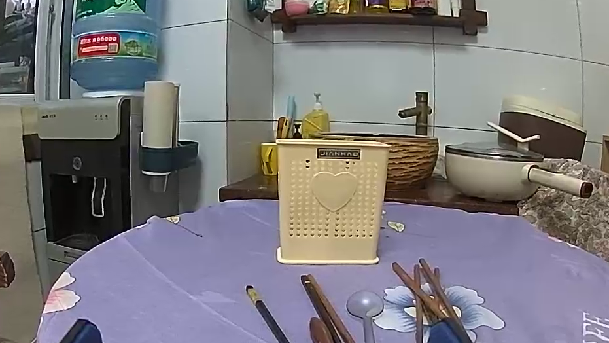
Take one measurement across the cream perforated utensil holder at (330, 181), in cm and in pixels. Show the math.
True size ≈ 13.0 cm
Opposite edges: (279, 201), (382, 201)
Size in the image = 382 − 279 = 103 px
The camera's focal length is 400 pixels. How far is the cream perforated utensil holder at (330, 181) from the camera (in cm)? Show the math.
Distance = focal length × true size / size in the image = 400 × 13.0 / 103 = 50.5 cm
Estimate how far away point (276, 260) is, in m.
0.52
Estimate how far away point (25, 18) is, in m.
1.01
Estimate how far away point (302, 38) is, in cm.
140.2
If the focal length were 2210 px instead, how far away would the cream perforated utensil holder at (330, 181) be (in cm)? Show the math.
Distance = focal length × true size / size in the image = 2210 × 13.0 / 103 = 278.9 cm
